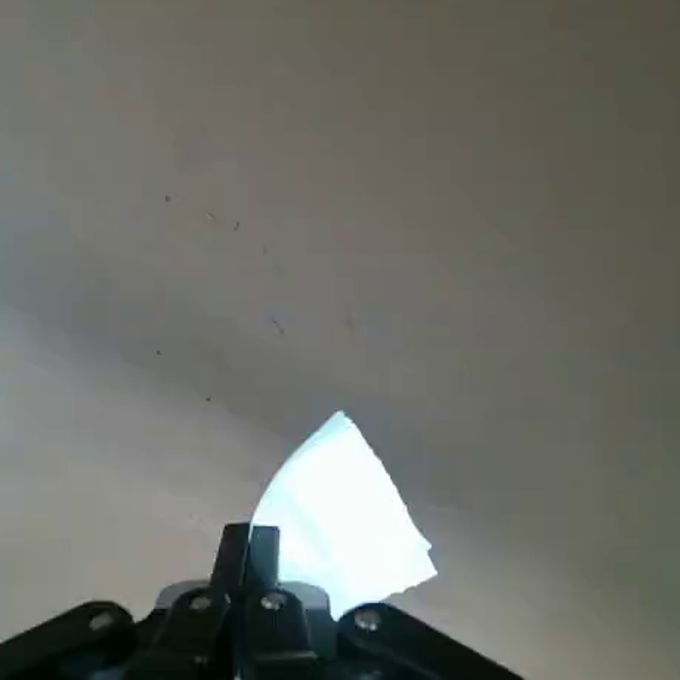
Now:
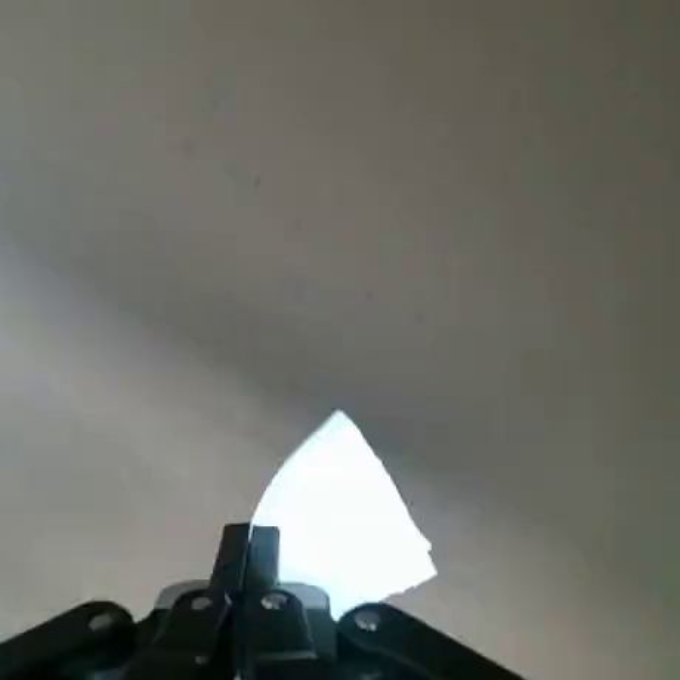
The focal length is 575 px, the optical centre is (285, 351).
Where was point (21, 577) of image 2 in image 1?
[22, 607]
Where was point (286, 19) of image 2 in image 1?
[256, 66]
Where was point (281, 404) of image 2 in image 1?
[268, 435]
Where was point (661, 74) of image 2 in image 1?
[627, 106]
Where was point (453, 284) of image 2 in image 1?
[431, 315]
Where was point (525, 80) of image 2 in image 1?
[493, 116]
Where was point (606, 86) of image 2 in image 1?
[574, 119]
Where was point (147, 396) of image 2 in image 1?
[137, 431]
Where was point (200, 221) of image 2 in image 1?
[181, 261]
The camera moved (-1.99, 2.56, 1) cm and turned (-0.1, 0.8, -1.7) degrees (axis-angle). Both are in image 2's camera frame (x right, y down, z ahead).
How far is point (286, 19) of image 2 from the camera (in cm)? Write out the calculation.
In image 1: (256, 66)
Lens distortion: small
Corrected for the turn = (256, 66) rotated by (0.1, -0.8, 1.7) degrees = (256, 64)
Shift in y = 64 - 19 = 45 px
Pixels from centre = 64 - 351 = -287 px
Depth = (focal length × move down - pixels from centre × move ahead) / shift = (575 × 2.56 - (-287) × 1) / 45 = (1472 - (-287)) / 45 = 1759 / 45 = 39.1 cm
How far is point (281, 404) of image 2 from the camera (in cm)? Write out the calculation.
In image 1: (268, 435)
Lens distortion: small
Corrected for the turn = (268, 435) rotated by (0.1, -0.8, 1.7) degrees = (257, 433)
Shift in y = 433 - 404 = 29 px
Pixels from centre = 433 - 351 = 82 px
Depth = (focal length × move down - pixels from centre × move ahead) / shift = (575 × 2.56 - 82 × 1) / 29 = (1472 - 82) / 29 = 1390 / 29 = 47.9 cm
